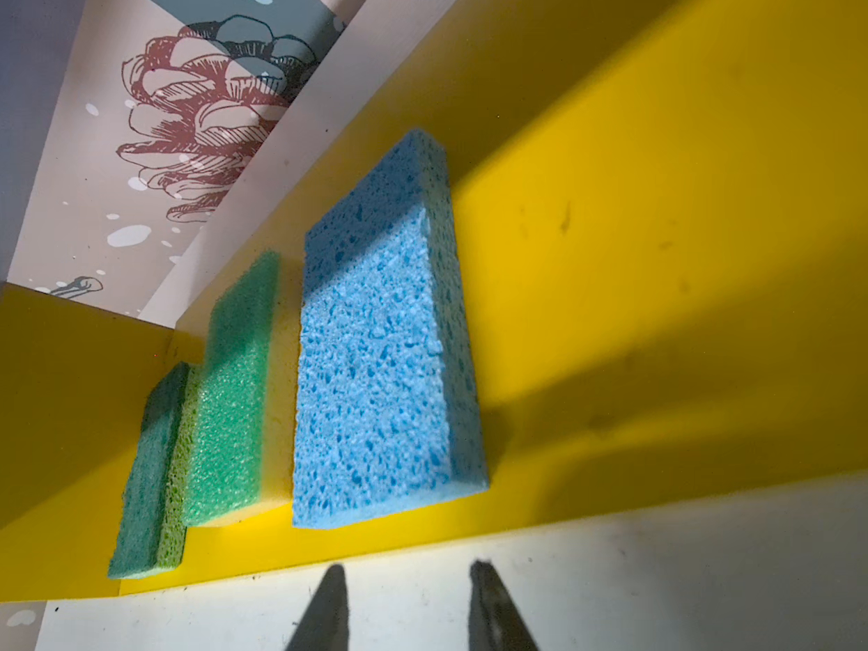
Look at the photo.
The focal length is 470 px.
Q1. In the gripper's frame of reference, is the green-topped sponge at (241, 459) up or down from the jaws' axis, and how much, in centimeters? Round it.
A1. Down 5 centimeters.

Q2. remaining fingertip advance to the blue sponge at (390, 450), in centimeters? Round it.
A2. 4 centimeters.

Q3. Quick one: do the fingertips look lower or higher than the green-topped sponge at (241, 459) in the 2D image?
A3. Lower.

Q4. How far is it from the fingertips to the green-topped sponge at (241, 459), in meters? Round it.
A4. 0.12 meters.

